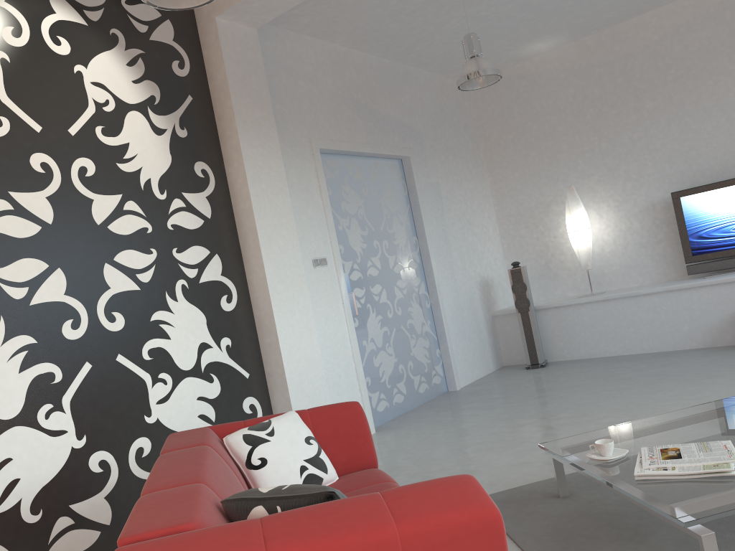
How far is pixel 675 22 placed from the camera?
660 cm

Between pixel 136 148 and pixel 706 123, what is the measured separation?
559 centimetres

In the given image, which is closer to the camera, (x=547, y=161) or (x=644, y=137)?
(x=644, y=137)

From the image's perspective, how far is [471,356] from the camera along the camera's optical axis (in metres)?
6.94

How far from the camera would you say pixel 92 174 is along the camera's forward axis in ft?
12.4

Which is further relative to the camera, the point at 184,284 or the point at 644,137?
the point at 644,137

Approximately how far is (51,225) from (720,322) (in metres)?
5.79

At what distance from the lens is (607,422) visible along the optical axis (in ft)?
14.2

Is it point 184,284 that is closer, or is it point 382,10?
point 184,284

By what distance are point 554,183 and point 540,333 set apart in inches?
70.9

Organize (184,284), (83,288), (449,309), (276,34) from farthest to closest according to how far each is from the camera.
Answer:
(449,309)
(276,34)
(184,284)
(83,288)

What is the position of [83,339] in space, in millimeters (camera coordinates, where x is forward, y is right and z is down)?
(3552, -1584, 359)

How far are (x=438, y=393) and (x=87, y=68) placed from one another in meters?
4.33

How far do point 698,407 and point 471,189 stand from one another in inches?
186

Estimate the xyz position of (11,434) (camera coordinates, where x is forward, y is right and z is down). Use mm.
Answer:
(3181, -1778, 795)

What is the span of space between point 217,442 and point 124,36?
280 centimetres

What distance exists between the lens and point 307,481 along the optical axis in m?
2.73

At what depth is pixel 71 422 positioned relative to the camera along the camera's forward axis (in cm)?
342

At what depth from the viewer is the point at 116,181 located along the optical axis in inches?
153

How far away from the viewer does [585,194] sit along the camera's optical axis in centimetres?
733

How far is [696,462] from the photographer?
2409 millimetres

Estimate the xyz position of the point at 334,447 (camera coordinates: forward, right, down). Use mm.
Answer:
(2991, -153, 808)

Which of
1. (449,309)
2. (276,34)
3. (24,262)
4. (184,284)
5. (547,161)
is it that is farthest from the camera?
(547,161)
